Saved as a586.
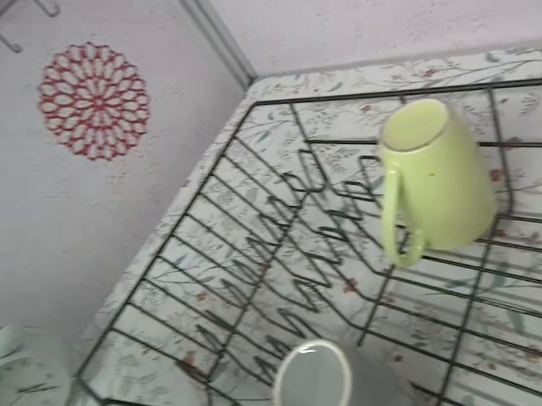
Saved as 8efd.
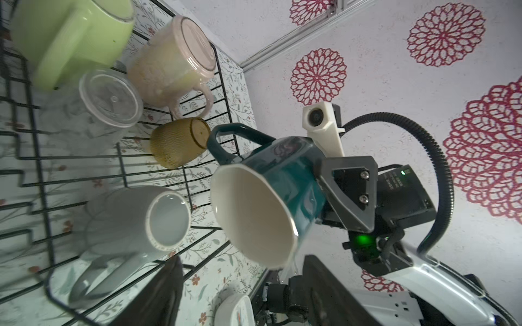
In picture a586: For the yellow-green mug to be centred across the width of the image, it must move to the left.
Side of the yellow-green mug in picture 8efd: left.
